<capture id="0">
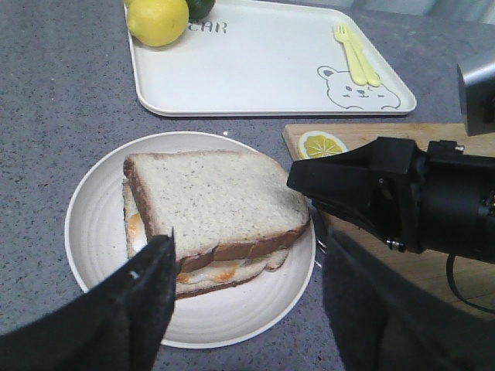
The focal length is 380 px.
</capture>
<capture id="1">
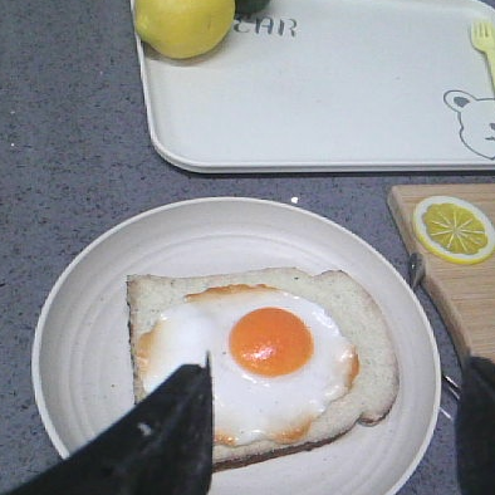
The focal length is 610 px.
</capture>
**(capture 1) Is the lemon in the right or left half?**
right

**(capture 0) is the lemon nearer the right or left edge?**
left

